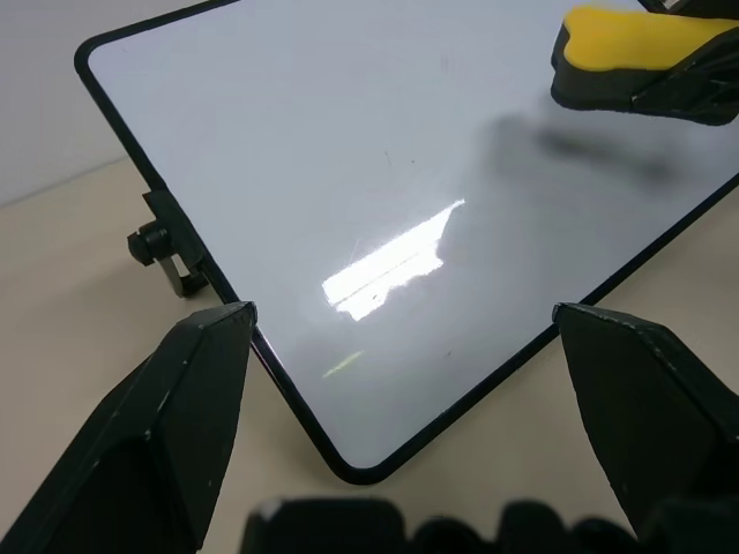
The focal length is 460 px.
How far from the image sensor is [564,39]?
0.532 feet

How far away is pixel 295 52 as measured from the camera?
196mm

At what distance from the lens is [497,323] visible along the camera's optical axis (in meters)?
0.171

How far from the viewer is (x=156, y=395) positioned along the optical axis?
0.063 m

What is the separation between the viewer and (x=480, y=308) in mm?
172

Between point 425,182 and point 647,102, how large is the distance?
0.084 metres

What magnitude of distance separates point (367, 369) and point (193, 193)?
9.1cm

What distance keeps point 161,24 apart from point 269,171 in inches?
3.26

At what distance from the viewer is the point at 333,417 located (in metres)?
0.150

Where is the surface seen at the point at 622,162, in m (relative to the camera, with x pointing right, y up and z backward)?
(0.117, 0.056, -0.209)

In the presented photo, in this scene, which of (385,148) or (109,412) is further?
(385,148)

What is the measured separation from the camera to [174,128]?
0.571 ft

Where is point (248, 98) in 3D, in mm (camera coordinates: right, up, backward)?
(-49, 75, -184)

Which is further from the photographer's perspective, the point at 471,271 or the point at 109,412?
the point at 471,271

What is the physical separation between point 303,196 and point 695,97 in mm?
141

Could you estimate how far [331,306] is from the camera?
162 mm

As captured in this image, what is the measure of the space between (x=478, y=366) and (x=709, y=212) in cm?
14.8

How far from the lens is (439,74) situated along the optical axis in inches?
8.16

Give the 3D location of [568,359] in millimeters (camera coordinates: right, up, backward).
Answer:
(44, -18, -101)

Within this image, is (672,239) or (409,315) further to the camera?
(672,239)

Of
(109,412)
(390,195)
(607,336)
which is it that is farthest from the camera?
(390,195)

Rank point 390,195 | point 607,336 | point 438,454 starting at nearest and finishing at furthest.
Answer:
point 607,336 < point 438,454 < point 390,195

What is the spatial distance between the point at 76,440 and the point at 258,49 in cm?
18.1
